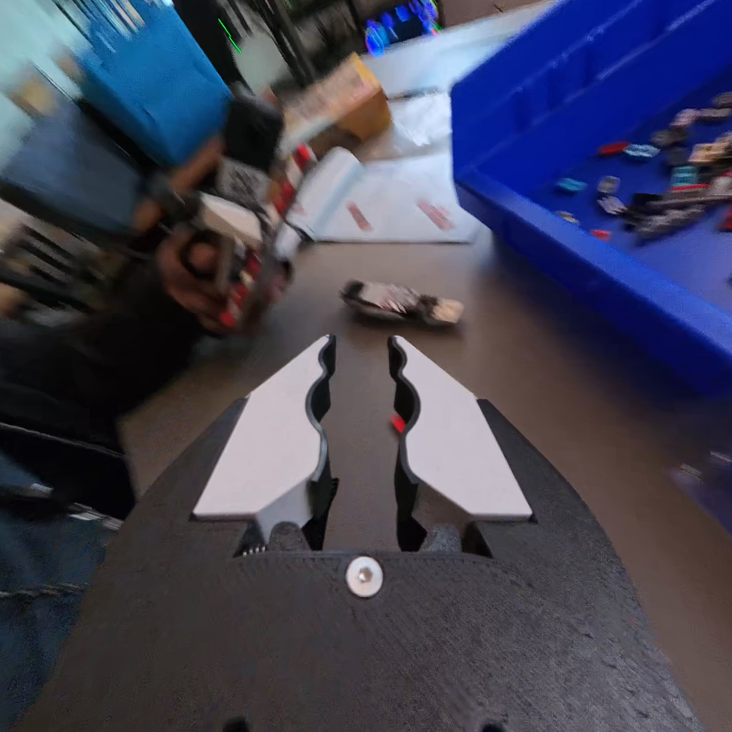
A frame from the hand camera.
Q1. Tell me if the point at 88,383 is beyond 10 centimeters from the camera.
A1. Yep

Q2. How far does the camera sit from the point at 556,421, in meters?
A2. 0.167 meters

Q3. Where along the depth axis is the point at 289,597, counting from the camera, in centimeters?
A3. 4.8 centimeters

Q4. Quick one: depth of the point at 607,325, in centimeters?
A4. 17.9 centimeters

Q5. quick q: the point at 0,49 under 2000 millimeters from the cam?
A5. Nope

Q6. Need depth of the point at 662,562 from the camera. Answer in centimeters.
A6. 12.6 centimeters

